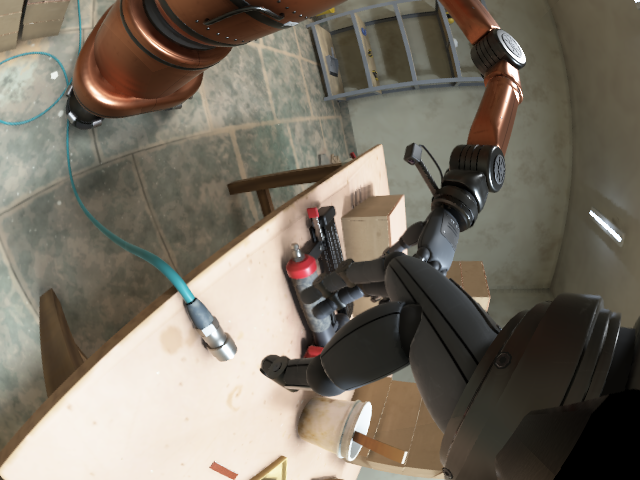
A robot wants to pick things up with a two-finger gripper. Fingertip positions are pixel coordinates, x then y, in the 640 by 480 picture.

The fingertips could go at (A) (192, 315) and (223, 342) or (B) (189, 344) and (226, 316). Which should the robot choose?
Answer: B

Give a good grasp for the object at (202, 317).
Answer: [[184, 331], [216, 306]]

